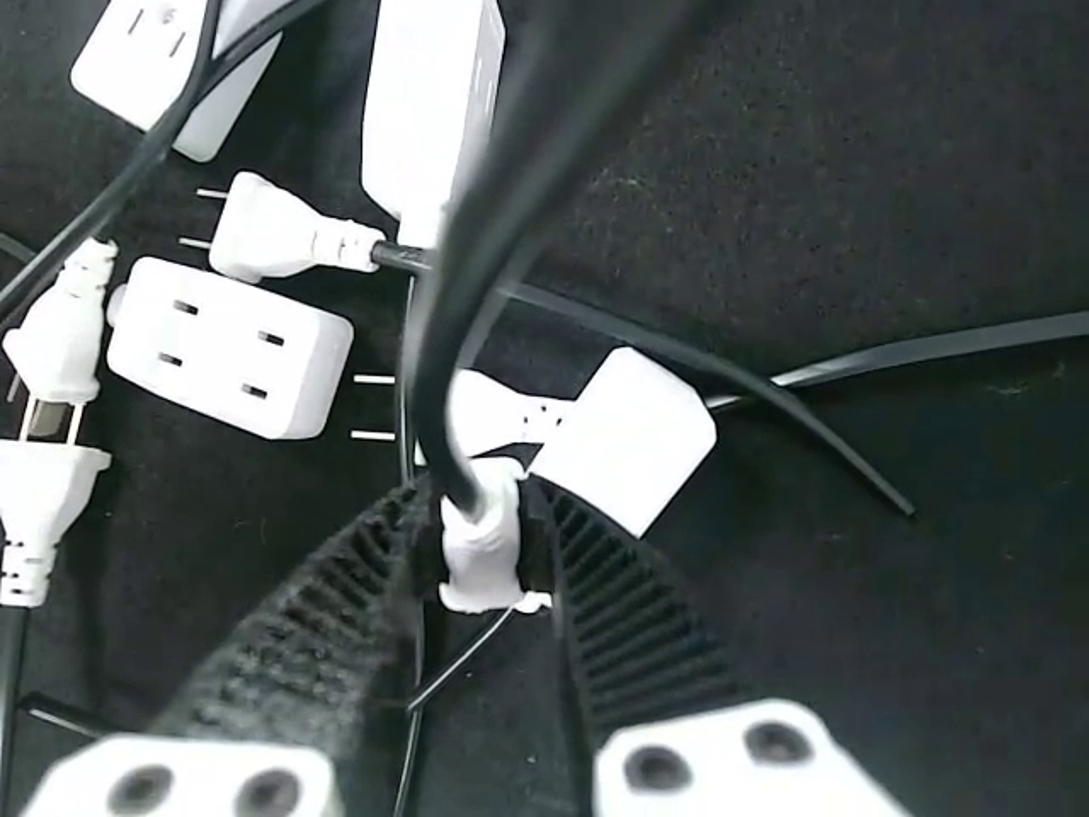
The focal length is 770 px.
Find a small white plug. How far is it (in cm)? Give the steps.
Position in the image: (269, 234)
Edges: (266, 276), (300, 200)
Apparent size = sqrt((300 - 266)**2 + (276 - 200)**2) = 83 px
True size ~ 1.9 cm
Distance from the camera = focal length * true size / apparent size = 770 * 1.9 / 83 = 17.6 cm
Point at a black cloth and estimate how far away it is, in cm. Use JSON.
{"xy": [856, 174], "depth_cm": 16.7}
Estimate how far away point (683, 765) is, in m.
0.076
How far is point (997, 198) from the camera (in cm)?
16.2
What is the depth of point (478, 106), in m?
0.159
